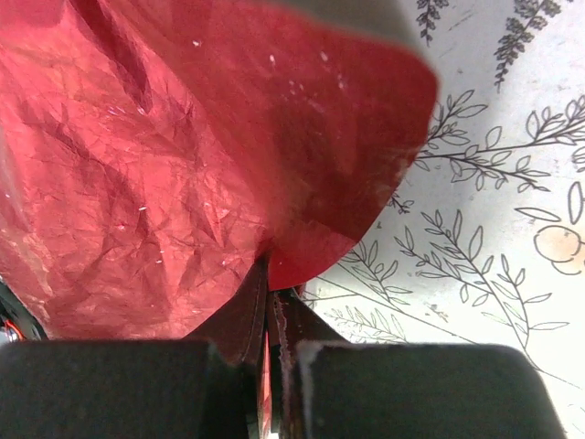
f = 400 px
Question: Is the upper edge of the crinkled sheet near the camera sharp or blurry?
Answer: Somewhat blurry

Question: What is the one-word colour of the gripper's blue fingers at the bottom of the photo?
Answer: Black

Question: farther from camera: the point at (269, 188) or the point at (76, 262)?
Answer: The point at (76, 262)

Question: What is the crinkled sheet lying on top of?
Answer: It is lying over a white surface printed with leafy branches.

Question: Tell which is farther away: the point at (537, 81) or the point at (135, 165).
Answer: The point at (135, 165)

